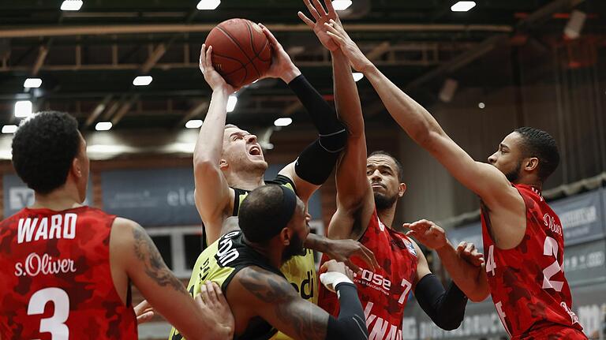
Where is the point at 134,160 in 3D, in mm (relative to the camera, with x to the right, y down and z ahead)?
(-3506, -197, 17719)

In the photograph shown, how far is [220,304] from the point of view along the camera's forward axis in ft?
10.7

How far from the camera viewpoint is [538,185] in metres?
4.39

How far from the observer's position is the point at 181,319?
9.45 ft

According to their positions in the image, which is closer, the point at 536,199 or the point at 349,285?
the point at 349,285

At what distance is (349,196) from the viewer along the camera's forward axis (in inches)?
170

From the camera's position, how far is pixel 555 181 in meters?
13.7

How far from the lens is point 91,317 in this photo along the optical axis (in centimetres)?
273

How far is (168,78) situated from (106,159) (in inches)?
115

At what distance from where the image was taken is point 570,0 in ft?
42.9

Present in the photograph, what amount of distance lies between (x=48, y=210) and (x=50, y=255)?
0.55 ft

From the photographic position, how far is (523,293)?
404cm

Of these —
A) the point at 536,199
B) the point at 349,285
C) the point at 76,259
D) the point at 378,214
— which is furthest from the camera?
the point at 378,214

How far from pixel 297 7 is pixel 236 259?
9677mm

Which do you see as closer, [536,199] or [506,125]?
[536,199]

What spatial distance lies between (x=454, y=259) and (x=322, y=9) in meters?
1.50

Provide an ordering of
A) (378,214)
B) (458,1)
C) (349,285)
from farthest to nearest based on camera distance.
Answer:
1. (458,1)
2. (378,214)
3. (349,285)

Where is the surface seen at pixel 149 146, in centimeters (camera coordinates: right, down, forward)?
(-324, -50, 1800)

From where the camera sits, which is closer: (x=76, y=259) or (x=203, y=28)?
(x=76, y=259)

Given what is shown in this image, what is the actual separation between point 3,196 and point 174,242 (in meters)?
3.43

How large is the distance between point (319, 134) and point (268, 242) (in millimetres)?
932

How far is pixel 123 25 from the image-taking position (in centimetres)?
1311

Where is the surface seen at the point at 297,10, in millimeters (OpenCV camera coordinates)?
(-89, -2401, 12828)
